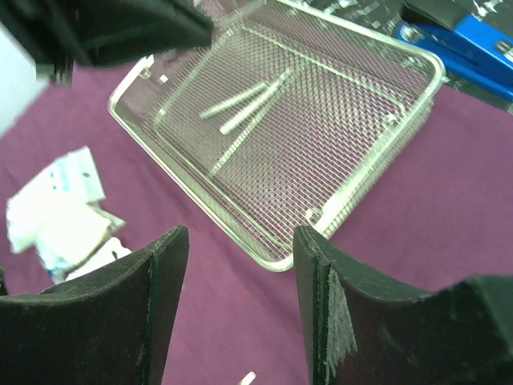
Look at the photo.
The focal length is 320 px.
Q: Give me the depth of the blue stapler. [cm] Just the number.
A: 30.4
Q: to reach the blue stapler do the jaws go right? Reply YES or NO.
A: YES
